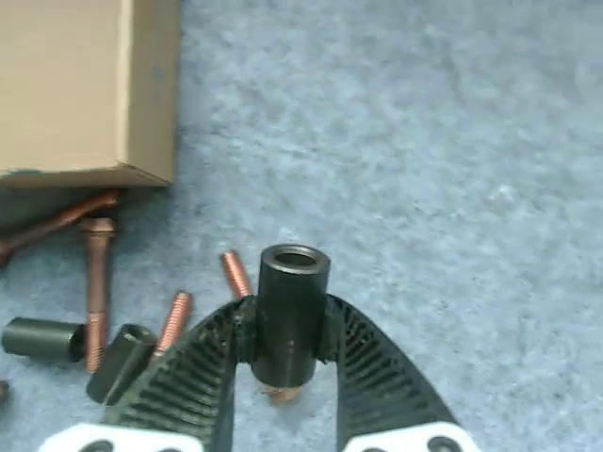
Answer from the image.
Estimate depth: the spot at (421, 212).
0.206 m
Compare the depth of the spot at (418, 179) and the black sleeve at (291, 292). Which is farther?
the spot at (418, 179)
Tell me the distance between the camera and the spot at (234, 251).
0.207 m
